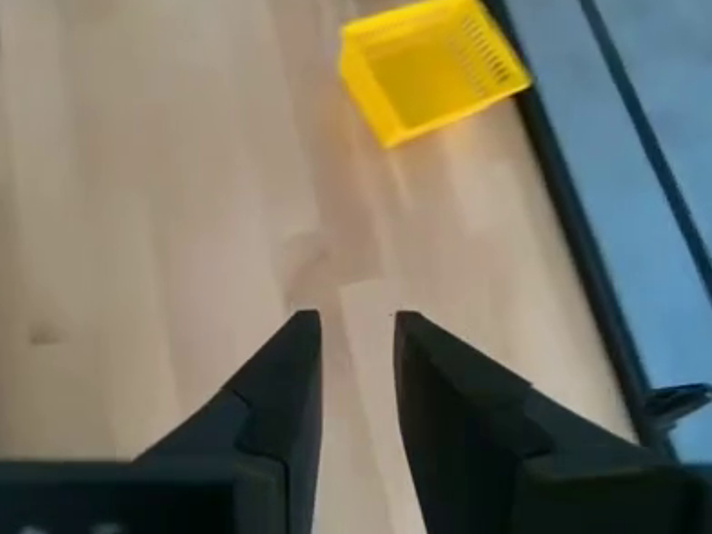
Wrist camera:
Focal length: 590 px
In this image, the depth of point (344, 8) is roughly 22.8 in.
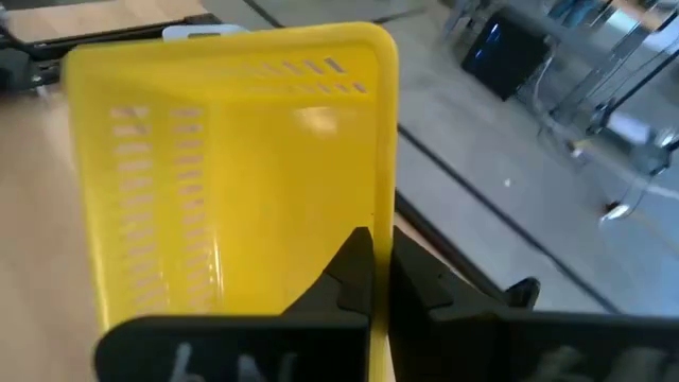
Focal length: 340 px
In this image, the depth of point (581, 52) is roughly 80.3 in.
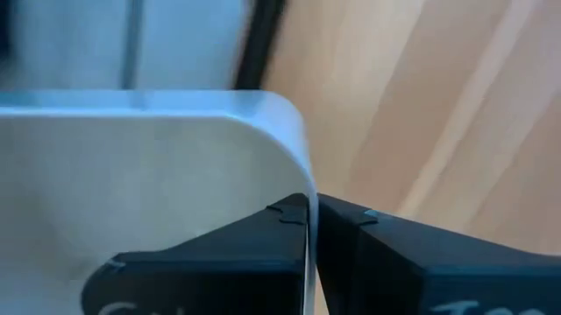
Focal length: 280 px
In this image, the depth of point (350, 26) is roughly 7.5 in.
